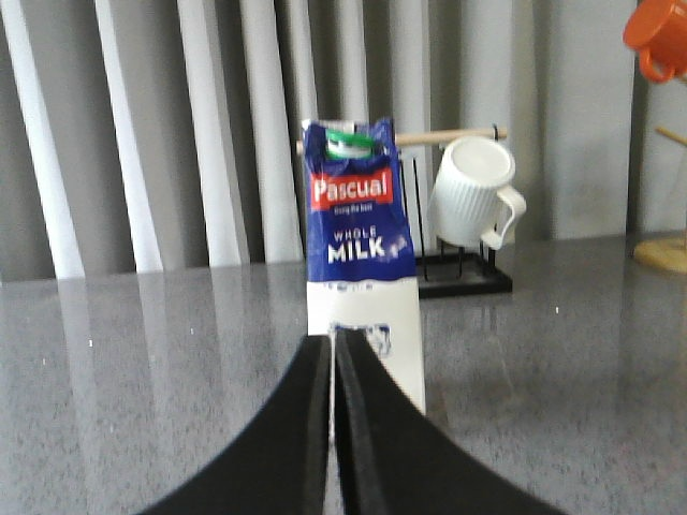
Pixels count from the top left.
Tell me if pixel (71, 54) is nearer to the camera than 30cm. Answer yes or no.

No.

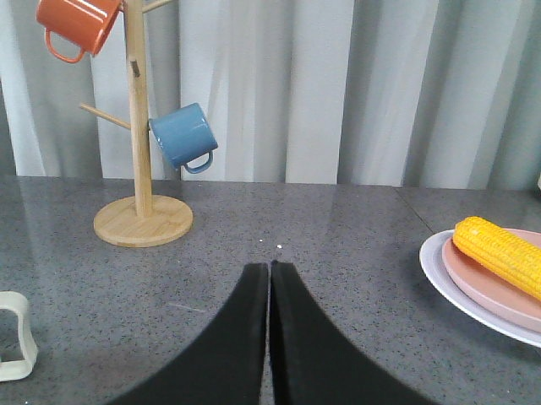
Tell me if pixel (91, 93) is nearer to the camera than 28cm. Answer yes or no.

No.

